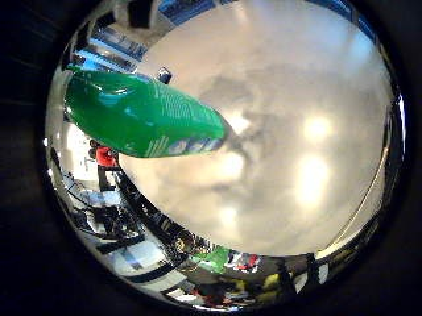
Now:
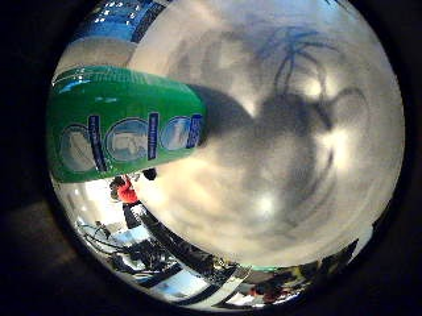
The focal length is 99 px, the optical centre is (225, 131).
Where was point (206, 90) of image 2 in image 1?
[227, 121]
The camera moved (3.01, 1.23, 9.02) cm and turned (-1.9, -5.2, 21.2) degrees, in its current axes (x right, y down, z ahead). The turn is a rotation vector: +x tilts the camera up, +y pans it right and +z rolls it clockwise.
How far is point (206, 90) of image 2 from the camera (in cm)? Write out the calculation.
In image 1: (227, 121)
Lens distortion: small
Corrected for the turn = (227, 121) rotated by (1.9, 5.2, -21.2) degrees = (231, 116)
Shift in y = 116 - 90 = 26 px
Pixels from centre = 116 - 131 = -15 px
Depth = (focal length × move down - pixels from centre × move ahead) / shift = (99 × 1.23 - (-15) × 9.02) / 26 = (121.77 - (-135.3)) / 26 = 257.07 / 26 = 9.9 cm
